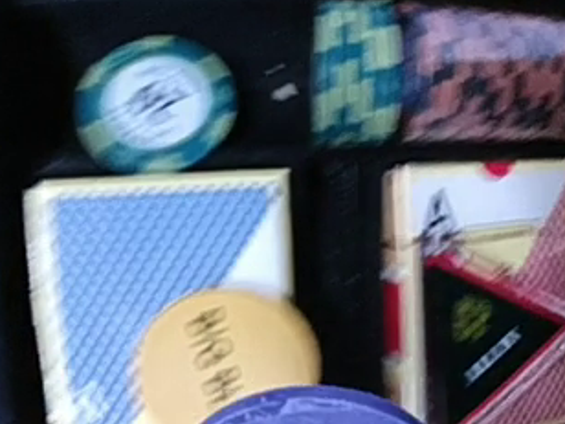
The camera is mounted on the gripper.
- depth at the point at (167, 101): 6 inches.
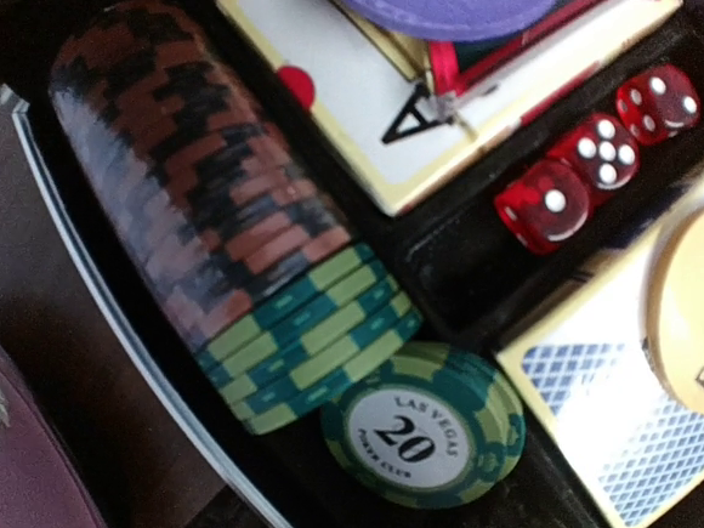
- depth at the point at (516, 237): 4 inches.
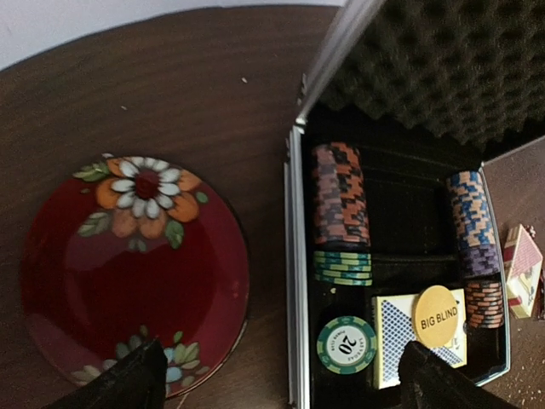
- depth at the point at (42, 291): 5 inches.
